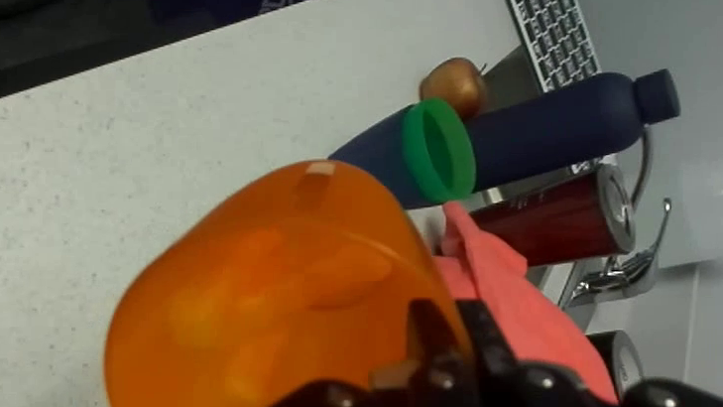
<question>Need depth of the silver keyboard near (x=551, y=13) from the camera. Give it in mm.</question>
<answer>Close to 1261 millimetres.</answer>
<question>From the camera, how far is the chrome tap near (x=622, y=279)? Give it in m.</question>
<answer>Close to 1.06 metres.</answer>
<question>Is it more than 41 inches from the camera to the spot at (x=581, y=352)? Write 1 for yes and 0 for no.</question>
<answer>0</answer>
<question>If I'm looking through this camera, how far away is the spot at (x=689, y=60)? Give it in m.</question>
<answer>The depth is 1.46 metres.</answer>
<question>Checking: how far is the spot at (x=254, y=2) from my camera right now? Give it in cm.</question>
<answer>155 centimetres, roughly.</answer>
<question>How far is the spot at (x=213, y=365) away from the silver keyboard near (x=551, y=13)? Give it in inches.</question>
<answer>Around 47 inches.</answer>
